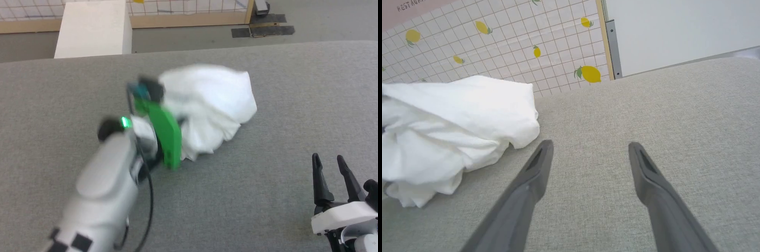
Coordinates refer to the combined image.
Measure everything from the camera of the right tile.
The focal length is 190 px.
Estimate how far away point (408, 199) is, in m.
0.203
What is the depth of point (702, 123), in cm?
22.5
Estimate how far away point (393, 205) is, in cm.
22.7
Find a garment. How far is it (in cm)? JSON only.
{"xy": [434, 134], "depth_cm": 20.1}
